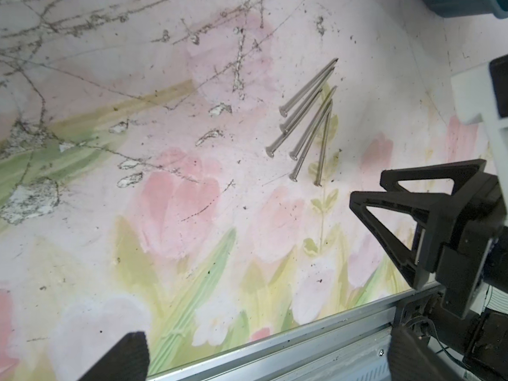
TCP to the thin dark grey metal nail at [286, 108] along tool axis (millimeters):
173
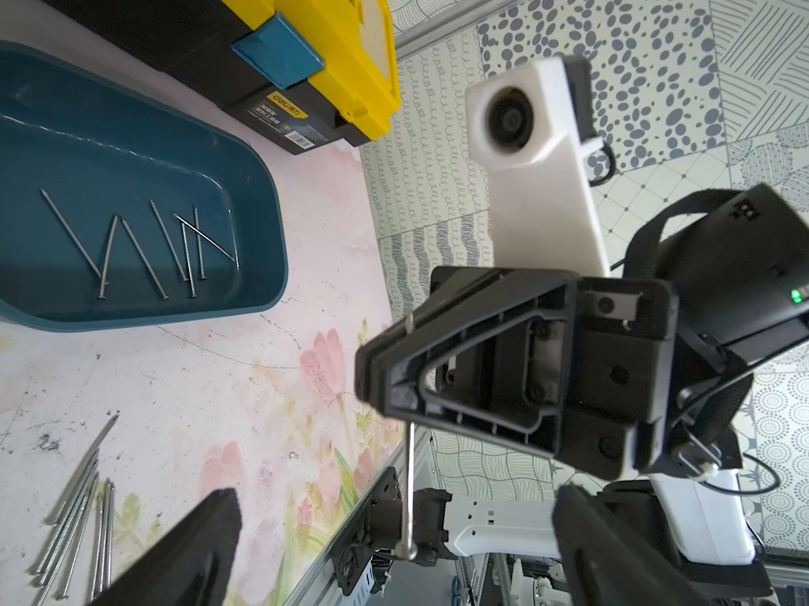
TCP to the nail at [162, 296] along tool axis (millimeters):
234
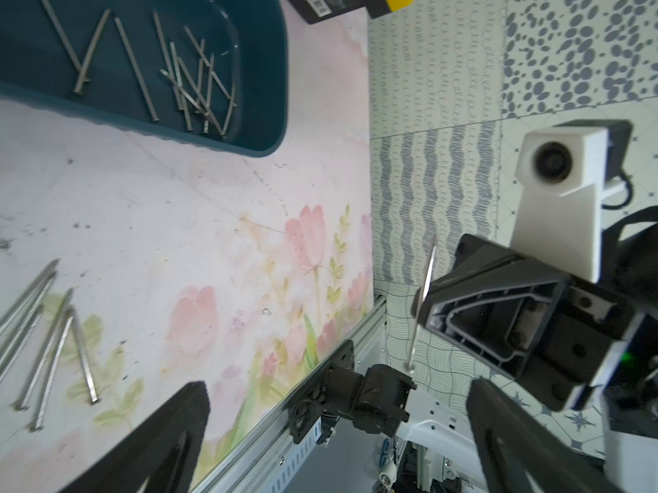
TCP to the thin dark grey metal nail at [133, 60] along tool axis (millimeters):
197
